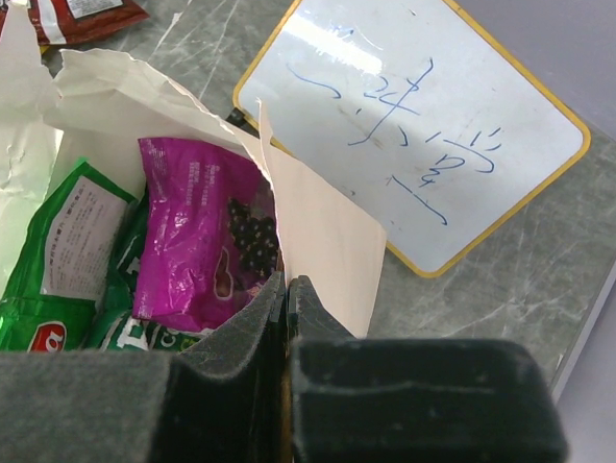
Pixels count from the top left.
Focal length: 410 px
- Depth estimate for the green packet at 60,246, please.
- About 245 millimeters.
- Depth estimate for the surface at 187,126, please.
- About 262 millimeters.
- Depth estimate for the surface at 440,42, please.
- About 373 millimeters.
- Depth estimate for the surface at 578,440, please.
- About 462 millimeters.
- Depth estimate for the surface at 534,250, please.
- About 488 millimeters.
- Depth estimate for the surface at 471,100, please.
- About 382 millimeters.
